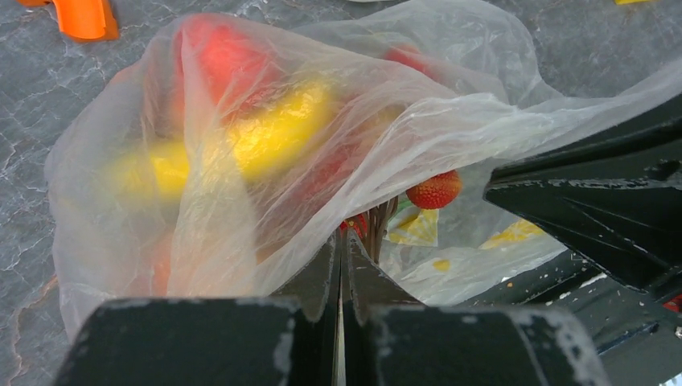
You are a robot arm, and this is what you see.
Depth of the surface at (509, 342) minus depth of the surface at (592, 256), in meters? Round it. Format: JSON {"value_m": -0.13}
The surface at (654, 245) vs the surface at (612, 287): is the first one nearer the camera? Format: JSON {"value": true}
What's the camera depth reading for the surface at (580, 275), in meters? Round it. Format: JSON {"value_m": 0.31}
